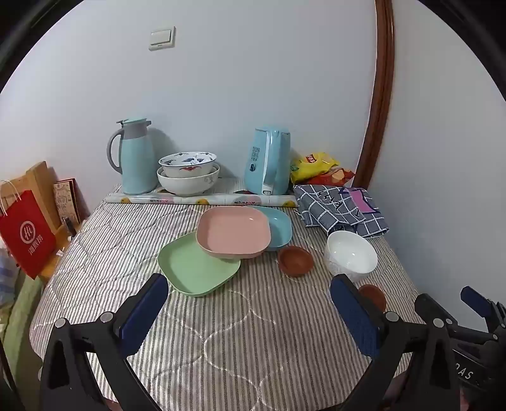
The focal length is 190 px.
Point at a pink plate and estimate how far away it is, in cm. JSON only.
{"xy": [233, 232], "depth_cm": 40.4}
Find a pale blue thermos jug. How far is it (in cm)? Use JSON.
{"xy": [134, 156], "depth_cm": 48.9}
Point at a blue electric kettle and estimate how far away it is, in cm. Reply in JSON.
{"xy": [269, 161], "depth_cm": 47.5}
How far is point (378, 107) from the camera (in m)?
0.53
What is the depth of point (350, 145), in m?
0.67
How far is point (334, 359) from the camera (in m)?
0.23
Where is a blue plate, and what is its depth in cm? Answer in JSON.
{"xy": [280, 226], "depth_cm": 47.7}
